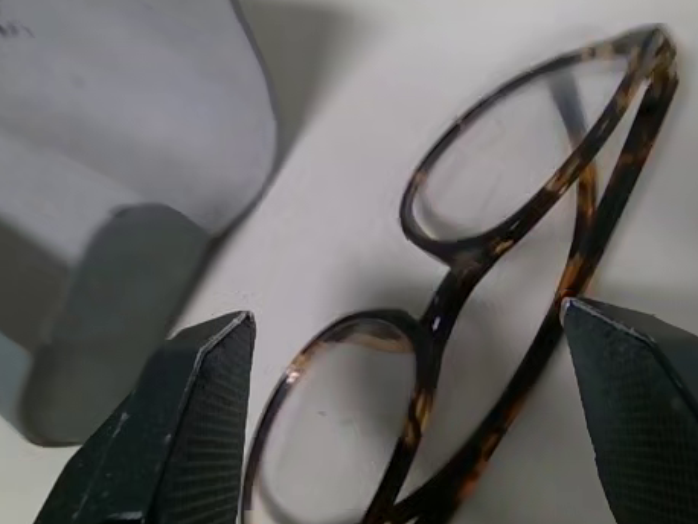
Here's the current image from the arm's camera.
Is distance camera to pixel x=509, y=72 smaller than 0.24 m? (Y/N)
Y
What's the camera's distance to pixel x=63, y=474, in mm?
Somewhere near 63 mm.
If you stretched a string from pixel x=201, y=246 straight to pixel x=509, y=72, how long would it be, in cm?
8.6 cm
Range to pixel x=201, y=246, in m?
The camera is 0.155 m from pixel x=201, y=246.
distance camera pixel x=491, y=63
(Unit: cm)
Its depth is about 14.6 cm.
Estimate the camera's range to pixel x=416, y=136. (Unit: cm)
Approximately 14.6 cm.
